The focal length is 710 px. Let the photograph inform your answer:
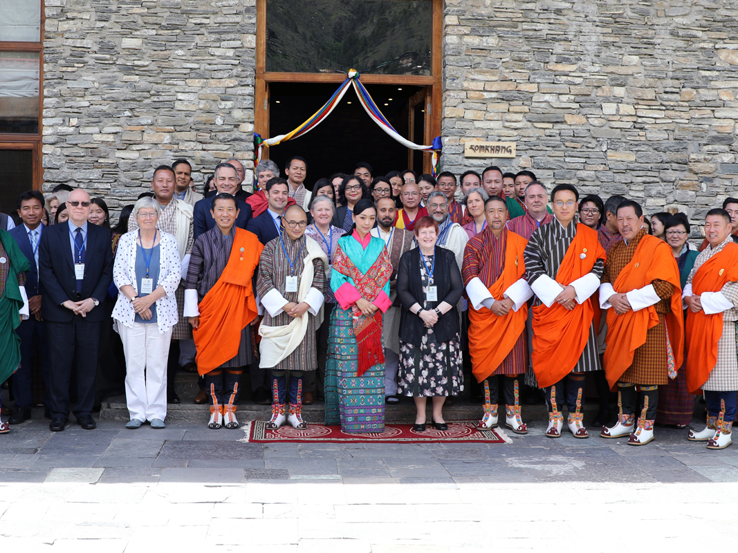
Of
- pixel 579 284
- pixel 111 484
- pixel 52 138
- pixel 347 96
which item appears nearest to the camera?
pixel 111 484

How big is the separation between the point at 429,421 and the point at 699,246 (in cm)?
400

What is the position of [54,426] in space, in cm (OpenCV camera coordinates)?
(-214, 103, 477)

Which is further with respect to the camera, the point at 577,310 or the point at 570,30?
the point at 570,30

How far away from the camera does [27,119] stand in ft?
22.8

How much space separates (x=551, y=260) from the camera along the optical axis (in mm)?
4930

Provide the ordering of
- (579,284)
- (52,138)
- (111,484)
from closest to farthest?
(111,484) → (579,284) → (52,138)

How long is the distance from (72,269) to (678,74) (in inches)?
240

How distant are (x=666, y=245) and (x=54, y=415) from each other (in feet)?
14.2

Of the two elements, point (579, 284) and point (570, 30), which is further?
point (570, 30)

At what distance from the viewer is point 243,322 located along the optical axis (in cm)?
496

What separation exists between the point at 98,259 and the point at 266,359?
138 cm

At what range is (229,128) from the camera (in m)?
6.91

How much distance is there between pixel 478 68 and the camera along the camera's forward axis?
710 cm

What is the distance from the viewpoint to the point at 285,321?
4898mm

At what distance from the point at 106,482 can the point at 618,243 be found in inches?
144

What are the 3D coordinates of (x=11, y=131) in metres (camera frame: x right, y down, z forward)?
(-3.56, -1.44, 6.94)

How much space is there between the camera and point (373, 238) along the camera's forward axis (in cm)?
499

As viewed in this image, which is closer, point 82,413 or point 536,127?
point 82,413

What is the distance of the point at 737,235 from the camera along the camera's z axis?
5.51 meters

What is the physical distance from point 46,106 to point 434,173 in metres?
3.87

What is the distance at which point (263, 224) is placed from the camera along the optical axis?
17.5 ft

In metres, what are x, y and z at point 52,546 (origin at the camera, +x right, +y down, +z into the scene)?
(-1.32, 1.13, 2.92)
